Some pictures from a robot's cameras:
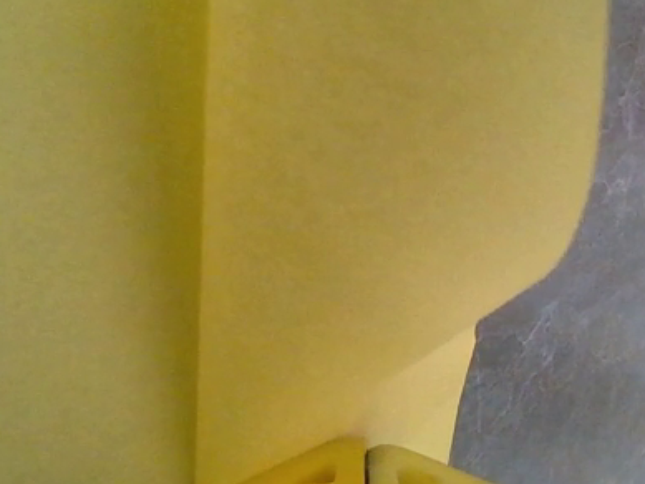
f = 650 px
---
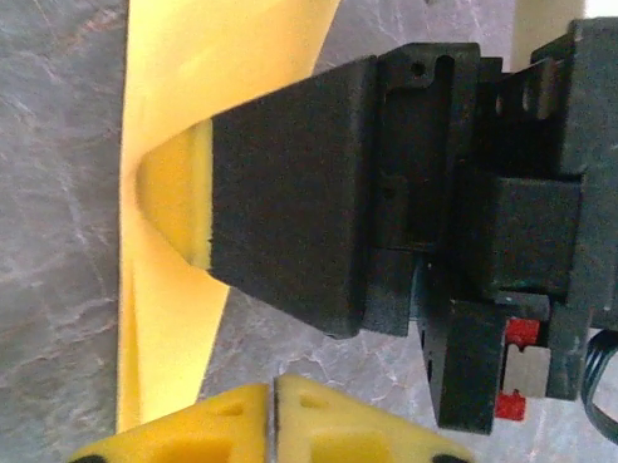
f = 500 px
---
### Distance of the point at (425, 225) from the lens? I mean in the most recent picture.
109 mm

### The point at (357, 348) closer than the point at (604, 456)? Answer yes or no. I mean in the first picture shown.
Yes

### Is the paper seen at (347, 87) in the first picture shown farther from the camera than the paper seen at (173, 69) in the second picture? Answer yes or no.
No

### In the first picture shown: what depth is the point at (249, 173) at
69 mm

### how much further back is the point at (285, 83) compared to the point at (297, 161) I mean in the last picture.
65 mm

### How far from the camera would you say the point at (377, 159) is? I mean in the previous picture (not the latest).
83 mm

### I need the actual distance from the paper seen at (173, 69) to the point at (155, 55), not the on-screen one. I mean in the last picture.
7 mm

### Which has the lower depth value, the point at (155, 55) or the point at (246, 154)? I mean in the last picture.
The point at (246, 154)

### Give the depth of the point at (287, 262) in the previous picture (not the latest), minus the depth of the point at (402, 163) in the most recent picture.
-32 mm

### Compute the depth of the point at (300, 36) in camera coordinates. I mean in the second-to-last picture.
70 mm

